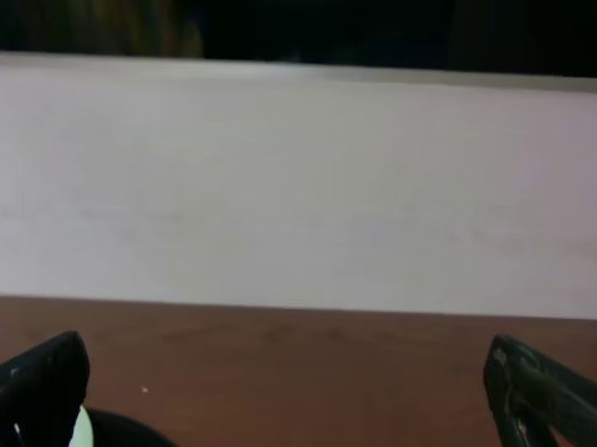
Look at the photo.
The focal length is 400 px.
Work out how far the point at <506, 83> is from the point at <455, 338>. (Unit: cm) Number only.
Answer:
38.5
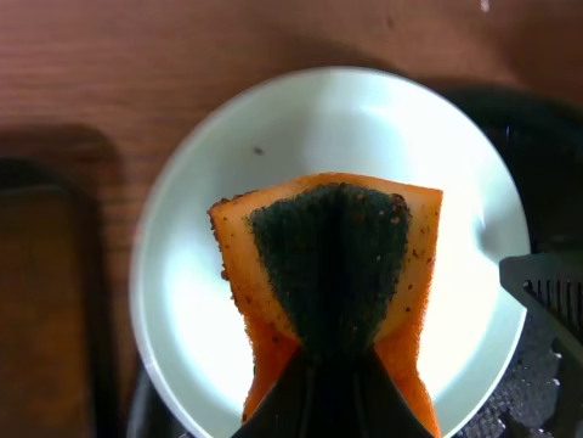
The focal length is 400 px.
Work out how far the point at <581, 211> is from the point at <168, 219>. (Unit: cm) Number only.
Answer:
22.8
